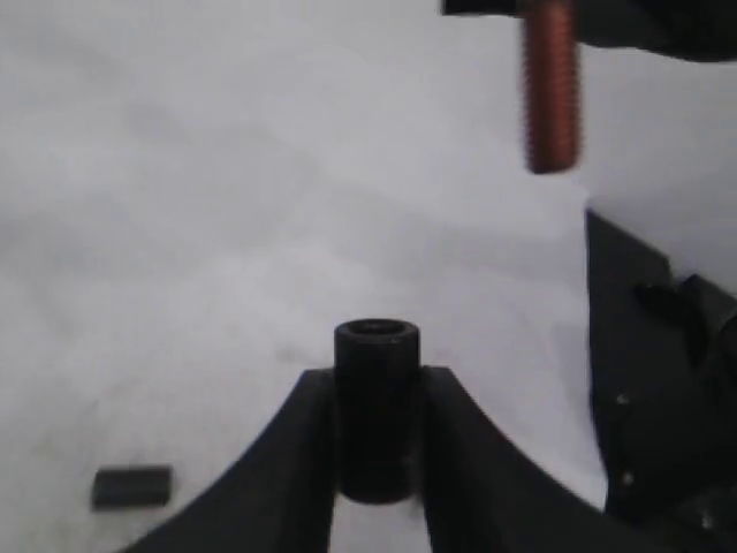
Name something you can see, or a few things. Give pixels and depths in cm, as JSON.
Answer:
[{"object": "black sleeve", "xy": [377, 347], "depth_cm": 10.4}]

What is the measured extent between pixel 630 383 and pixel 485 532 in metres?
0.487

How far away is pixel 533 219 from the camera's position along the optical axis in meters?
0.667

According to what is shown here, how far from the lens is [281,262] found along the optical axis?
1.499 feet

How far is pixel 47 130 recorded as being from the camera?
1.484ft

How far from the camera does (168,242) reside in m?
0.425

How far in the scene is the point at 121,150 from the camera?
0.470 meters

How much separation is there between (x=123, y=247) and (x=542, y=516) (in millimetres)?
393

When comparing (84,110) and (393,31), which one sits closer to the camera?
(84,110)

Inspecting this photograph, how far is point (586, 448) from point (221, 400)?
0.285 meters

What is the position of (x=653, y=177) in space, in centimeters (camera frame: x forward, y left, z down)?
(60.1, -29.7, -7.7)

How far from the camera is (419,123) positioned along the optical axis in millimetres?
644

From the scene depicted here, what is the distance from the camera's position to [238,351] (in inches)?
15.17

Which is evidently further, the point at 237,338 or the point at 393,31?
the point at 393,31

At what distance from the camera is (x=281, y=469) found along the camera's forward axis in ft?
0.260

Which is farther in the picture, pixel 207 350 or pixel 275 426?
pixel 207 350

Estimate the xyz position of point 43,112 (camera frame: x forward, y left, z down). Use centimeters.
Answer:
(46.4, 26.4, -11.3)

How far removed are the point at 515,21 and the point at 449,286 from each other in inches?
10.56
